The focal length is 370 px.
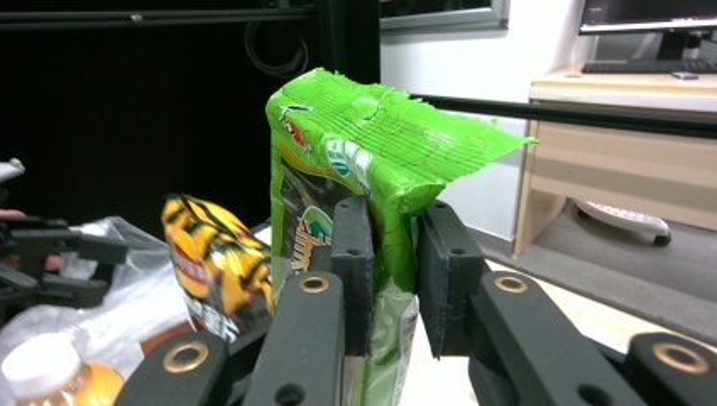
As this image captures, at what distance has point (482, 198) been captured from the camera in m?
1.572

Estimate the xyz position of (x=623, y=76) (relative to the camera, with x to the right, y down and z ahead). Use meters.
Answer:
(0.881, -0.417, 1.210)

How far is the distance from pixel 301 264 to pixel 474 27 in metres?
1.411

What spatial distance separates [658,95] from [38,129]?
67.54 inches

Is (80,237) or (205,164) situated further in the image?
(205,164)

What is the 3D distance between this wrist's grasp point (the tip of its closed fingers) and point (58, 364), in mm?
216

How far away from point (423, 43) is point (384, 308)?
5.159 feet

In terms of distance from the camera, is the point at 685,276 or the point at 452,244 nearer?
the point at 452,244

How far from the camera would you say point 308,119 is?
13.9 cm

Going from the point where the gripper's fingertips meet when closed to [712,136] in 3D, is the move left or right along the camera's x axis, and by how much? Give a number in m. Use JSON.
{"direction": "right", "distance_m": 0.761}

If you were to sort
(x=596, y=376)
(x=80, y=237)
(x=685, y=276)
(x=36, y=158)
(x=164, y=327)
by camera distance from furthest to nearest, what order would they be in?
(x=685, y=276)
(x=36, y=158)
(x=164, y=327)
(x=80, y=237)
(x=596, y=376)

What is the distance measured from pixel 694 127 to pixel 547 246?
89.0 centimetres

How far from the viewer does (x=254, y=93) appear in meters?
1.448

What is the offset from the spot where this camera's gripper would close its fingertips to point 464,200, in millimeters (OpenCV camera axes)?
(465, -16, 1526)

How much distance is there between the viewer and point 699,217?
1112 mm

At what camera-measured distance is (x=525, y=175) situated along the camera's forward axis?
142.3 centimetres

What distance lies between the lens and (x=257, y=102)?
1.467 meters

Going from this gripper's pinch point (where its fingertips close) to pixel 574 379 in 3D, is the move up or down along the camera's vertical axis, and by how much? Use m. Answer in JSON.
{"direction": "down", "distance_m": 0.017}

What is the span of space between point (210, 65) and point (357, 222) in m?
1.408

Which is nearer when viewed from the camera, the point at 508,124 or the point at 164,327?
the point at 164,327

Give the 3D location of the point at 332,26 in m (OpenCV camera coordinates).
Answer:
(-0.099, -0.682, 1.417)

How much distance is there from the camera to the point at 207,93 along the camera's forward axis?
1.317 metres

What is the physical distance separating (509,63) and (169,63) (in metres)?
1.165

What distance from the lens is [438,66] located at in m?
1.484

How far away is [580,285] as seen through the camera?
1.371 meters

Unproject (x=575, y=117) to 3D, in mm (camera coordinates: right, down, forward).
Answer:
(578, -225, 968)

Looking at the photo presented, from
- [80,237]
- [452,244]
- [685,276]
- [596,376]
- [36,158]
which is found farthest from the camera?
[685,276]
